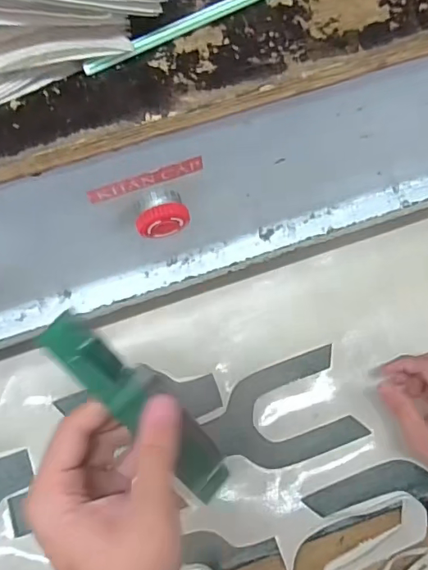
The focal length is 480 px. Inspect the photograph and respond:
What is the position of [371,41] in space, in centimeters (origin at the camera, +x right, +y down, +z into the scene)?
(9.1, -14.1, 27.7)

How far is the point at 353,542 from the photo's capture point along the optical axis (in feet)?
1.59

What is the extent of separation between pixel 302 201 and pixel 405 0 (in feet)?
0.69

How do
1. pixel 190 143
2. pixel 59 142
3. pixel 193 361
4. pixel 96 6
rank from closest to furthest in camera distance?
pixel 96 6 < pixel 59 142 < pixel 190 143 < pixel 193 361

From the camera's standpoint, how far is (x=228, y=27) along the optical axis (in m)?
0.29

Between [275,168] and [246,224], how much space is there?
2.40 inches

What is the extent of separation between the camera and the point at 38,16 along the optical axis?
0.794 ft

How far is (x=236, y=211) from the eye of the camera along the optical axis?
1.549 ft

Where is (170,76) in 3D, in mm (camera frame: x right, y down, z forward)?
(-25, -120, 277)

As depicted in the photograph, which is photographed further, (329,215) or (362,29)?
(329,215)

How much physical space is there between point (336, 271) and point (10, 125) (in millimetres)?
404

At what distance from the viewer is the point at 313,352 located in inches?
21.01

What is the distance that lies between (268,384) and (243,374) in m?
0.03

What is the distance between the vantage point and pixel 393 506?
0.48m

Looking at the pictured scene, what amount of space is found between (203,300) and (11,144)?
0.33m

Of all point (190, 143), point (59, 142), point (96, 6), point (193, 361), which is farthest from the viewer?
point (193, 361)

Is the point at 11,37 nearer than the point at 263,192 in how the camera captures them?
Yes

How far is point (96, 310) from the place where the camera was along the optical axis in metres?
0.47

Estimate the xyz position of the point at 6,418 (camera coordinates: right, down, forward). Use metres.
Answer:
(-0.228, 0.147, 0.538)

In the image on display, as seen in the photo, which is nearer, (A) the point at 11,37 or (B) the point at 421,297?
(A) the point at 11,37

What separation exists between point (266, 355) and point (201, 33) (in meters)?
0.34

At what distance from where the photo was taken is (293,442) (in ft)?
1.67

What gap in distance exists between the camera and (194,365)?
20.82 inches
